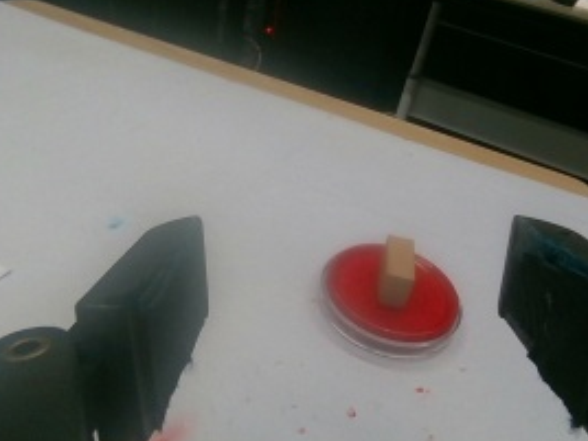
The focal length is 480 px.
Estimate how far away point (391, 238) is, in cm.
26.5
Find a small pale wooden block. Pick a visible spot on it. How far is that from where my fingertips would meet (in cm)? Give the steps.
Where the fingertips would meet: at (355, 262), depth: about 11.2 cm
Small pale wooden block: at (398, 268), depth: about 24.4 cm
Forward = object depth - fingertip depth = 24.4 - 11.2 = 13.2 cm
Right of the fingertips: about 3.2 cm
Down from the fingertips: about 1.1 cm
Total distance = sqrt(forward^2 + right^2 + down^2) = sqrt(13.2^2 + 3.2^2 + 1.1^2) = 13.6 cm
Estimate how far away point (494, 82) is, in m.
1.58
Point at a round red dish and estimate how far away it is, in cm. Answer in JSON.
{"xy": [409, 330], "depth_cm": 24.3}
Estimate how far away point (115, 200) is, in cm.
30.9
